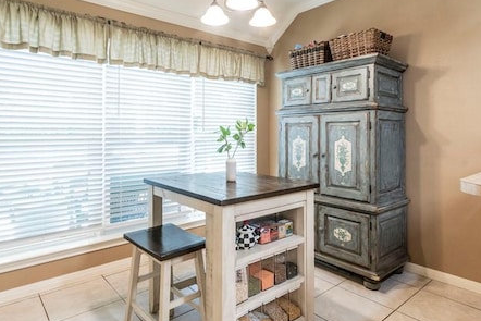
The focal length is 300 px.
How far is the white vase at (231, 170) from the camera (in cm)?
208.2
